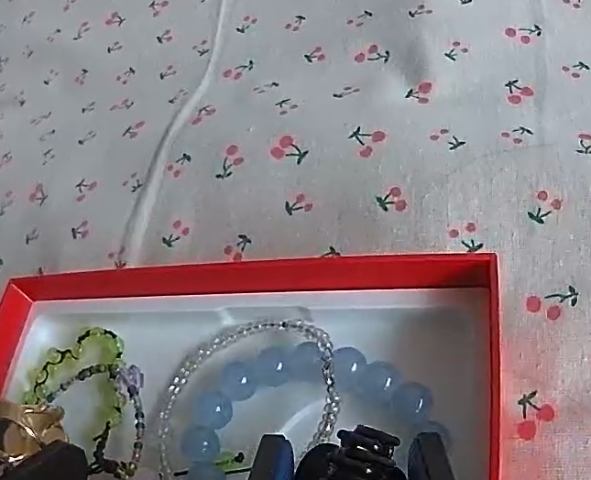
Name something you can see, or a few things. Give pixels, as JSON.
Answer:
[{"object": "blue beaded bracelet", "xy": [296, 368]}]

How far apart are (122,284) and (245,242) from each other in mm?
66

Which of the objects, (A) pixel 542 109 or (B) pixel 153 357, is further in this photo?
(A) pixel 542 109

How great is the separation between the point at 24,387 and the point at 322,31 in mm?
231

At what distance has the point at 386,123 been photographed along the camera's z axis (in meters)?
0.238

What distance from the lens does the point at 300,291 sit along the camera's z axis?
0.171m

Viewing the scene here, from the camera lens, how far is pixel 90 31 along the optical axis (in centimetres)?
37.4

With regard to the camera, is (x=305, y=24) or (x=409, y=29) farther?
(x=305, y=24)

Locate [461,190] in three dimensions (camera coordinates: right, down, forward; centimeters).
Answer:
(6.3, -2.0, 21.0)

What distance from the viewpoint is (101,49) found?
0.363 metres

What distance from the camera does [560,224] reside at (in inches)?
7.57

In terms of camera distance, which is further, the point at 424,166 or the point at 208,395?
the point at 424,166

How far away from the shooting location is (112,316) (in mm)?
192

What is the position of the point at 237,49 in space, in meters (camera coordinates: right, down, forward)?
(-0.035, -0.113, 0.320)

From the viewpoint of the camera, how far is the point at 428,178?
0.217 m

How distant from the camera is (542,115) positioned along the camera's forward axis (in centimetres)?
22.7

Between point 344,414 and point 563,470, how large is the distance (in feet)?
0.236

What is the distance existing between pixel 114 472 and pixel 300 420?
61 mm
